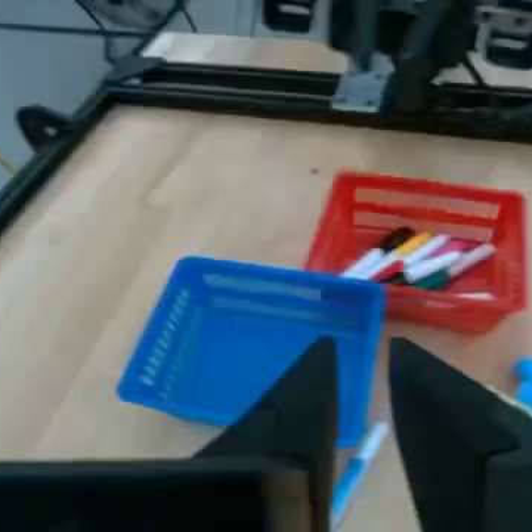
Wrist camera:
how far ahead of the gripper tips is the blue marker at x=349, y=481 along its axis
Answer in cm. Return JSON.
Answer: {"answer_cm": 14.8}
